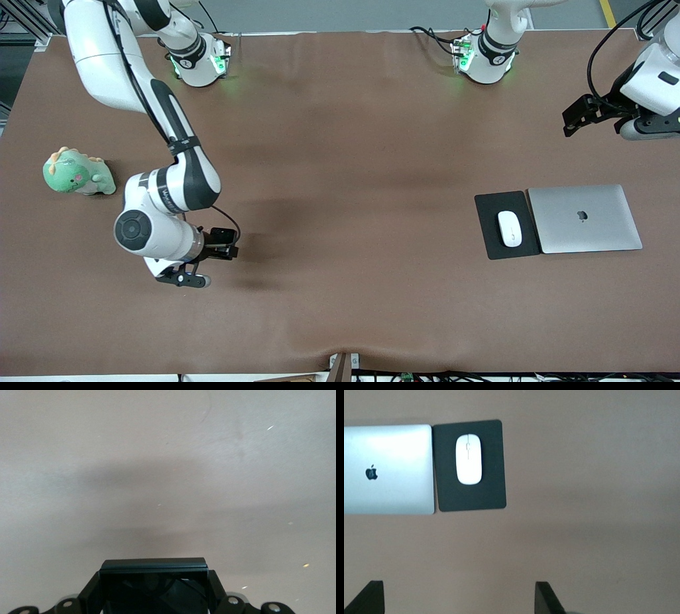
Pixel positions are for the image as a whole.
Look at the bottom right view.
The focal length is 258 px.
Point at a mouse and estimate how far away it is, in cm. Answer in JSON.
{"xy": [468, 459], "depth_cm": 59.7}
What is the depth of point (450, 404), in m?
0.591
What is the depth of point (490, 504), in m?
0.619
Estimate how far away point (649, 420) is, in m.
0.568
